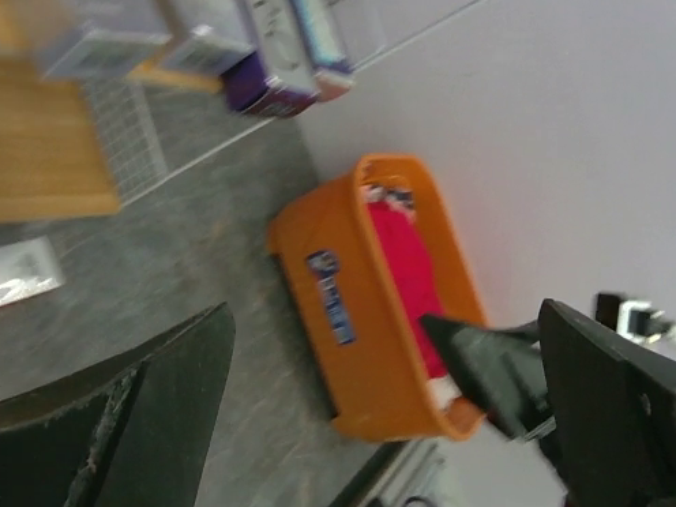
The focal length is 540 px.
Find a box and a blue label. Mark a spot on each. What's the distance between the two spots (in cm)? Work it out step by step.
Box: pixel (87, 14), depth ≈ 21.2 cm
Blue label: pixel (323, 265), depth ≈ 65.9 cm
Offset across the image ≈ 12.2 cm
Depth offset = 65.9 - 21.2 = 44.7 cm
Distance = √(offset across the image² + depth offset²) = √(12.2² + 44.7²) = 46.3 cm
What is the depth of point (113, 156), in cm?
54.0
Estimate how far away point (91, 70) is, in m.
0.238
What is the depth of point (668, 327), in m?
0.407
